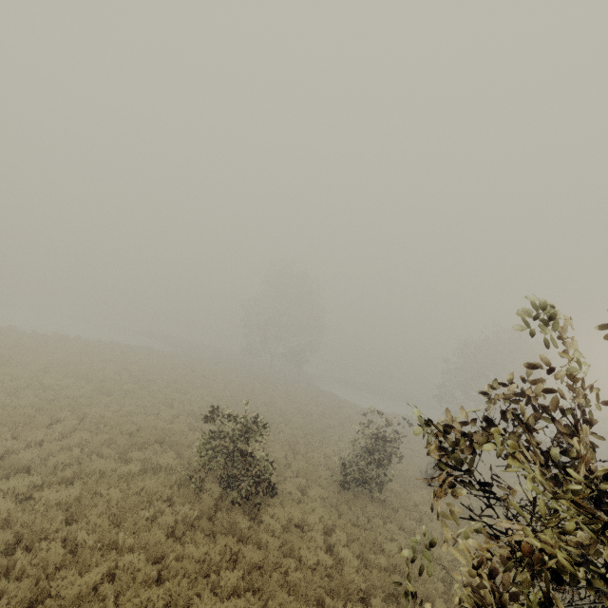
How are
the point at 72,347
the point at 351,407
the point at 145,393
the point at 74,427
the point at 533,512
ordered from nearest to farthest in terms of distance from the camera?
the point at 533,512 → the point at 74,427 → the point at 145,393 → the point at 72,347 → the point at 351,407

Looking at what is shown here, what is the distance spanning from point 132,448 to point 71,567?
18.8ft

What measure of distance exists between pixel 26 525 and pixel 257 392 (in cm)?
2156

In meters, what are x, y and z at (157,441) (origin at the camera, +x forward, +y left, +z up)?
(13.11, 6.33, -5.92)

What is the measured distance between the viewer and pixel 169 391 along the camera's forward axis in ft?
65.0

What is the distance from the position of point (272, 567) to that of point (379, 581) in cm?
298

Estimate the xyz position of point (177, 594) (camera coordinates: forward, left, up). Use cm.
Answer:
(620, 258, -591)

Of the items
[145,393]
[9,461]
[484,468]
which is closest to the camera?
[9,461]

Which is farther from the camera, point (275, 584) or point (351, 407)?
point (351, 407)

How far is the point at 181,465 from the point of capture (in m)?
10.5

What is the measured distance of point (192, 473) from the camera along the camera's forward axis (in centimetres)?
1080

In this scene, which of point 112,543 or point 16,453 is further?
point 16,453

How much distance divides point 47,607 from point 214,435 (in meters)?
5.47

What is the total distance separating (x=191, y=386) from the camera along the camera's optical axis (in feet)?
75.4

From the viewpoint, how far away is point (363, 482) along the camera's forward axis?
40.9 ft

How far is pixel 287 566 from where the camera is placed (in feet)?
26.2

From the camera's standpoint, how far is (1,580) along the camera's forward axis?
5.82 metres

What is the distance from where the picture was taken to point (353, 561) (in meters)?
8.50

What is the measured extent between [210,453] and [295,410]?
16.8 metres

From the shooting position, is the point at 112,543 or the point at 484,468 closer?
the point at 112,543

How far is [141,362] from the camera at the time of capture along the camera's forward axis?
2773 cm
